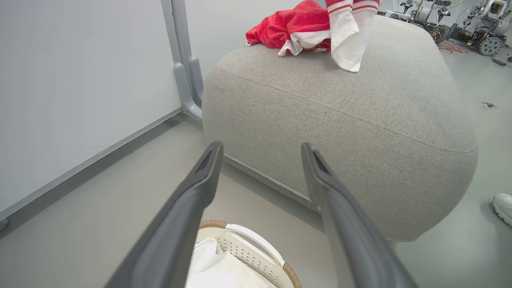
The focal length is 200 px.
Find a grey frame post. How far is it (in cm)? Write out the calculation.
Position in the image: (184, 60)
Endpoints: (174, 61), (197, 57)
Apparent size = sqrt((197 - 174)**2 + (61 - 57)**2) = 23 px
Physical size ~ 8.4 cm
Depth = focal length * physical size / apparent size = 200 * 8.4 / 23 = 73.0 cm
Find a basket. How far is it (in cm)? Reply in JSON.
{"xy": [248, 245], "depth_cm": 35.8}
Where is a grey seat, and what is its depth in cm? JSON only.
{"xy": [340, 112], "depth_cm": 33.2}
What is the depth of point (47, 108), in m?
0.411
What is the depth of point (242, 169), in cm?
51.7
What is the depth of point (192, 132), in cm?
74.5
